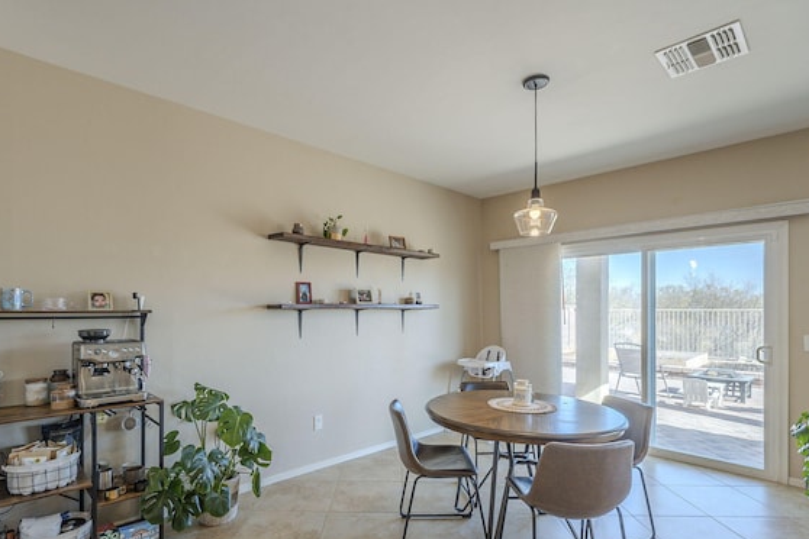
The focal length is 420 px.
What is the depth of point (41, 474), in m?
1.98
